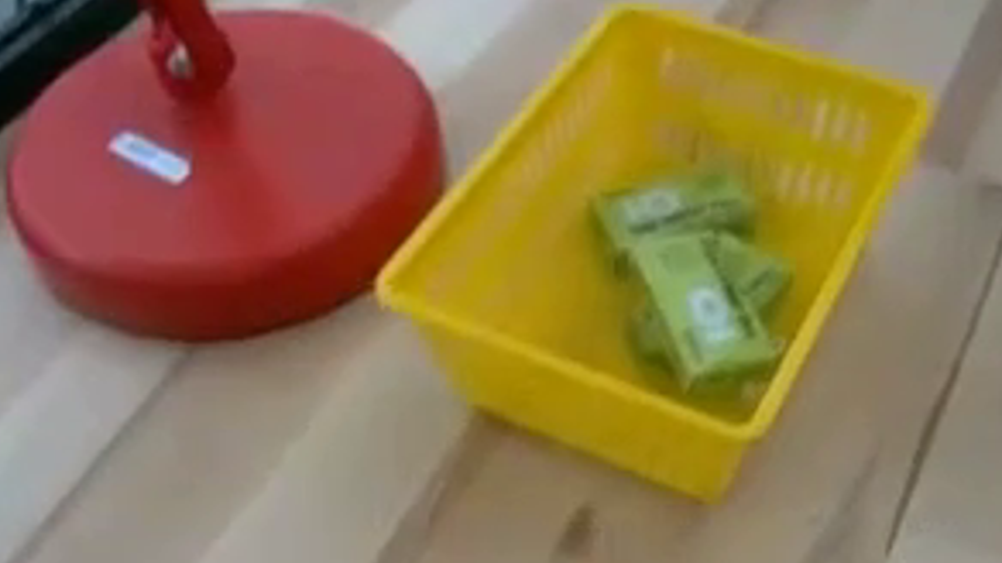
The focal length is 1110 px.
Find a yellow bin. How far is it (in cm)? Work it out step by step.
Pixel: (674, 94)
Edges: (494, 141), (825, 316)
Apparent size = √((825 − 494)² + (316 − 141)²) = 374 px
True size ≈ 12.5 cm
Depth = focal length × true size ÷ apparent size = 1110 × 12.5 ÷ 374 = 37.1 cm
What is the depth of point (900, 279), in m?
0.40
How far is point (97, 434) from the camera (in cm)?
35.2
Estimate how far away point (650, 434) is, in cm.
30.9
